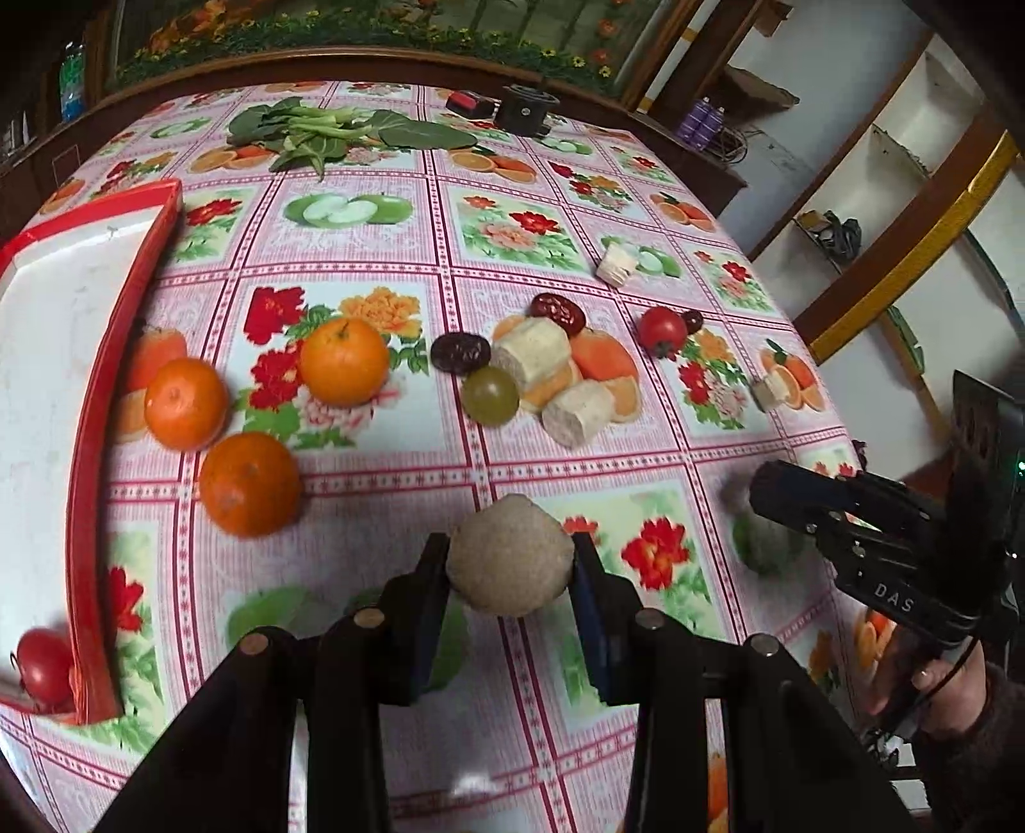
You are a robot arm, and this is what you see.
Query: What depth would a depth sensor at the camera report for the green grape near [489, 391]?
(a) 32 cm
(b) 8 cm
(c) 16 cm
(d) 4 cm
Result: c
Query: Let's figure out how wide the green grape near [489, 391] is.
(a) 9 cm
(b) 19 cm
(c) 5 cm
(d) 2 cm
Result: d
